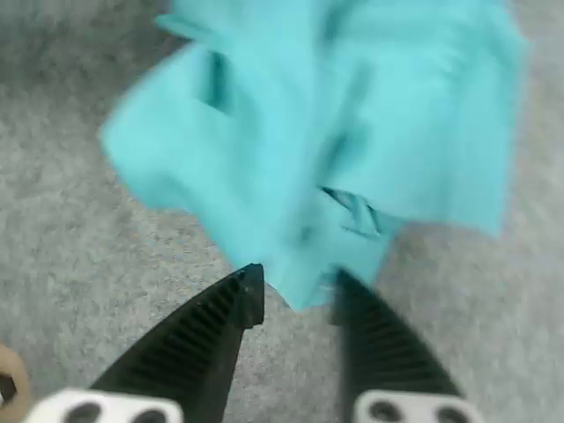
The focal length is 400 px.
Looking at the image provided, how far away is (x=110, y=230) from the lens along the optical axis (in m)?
0.23

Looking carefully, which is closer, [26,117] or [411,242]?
[26,117]

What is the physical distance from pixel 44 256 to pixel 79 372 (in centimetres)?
8.0

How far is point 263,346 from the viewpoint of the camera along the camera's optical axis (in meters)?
0.27

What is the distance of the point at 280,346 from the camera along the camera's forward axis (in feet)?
0.88

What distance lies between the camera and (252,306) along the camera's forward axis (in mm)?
123

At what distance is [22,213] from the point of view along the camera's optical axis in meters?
0.22

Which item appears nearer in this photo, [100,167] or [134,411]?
[134,411]

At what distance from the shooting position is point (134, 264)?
23.4cm

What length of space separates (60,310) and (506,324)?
0.978ft

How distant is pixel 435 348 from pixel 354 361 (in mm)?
227

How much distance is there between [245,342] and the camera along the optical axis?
0.26 meters

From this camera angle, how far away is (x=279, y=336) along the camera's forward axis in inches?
10.42

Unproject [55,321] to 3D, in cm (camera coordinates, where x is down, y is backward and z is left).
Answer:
(6.5, -23.8, 14.1)

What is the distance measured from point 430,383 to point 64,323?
231 mm

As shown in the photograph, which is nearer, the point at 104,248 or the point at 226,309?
the point at 226,309

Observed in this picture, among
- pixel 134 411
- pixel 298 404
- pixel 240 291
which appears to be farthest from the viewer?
pixel 298 404

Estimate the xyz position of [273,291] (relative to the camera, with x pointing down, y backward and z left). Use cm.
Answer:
(5.1, -25.4, 1.1)

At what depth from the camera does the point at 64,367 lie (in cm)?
24.8

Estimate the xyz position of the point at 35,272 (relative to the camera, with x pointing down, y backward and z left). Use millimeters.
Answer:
(35, -227, 145)

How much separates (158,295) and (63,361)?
7.3 cm

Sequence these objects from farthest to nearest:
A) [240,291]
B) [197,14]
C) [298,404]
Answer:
[298,404] → [197,14] → [240,291]

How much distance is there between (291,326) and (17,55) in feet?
0.70
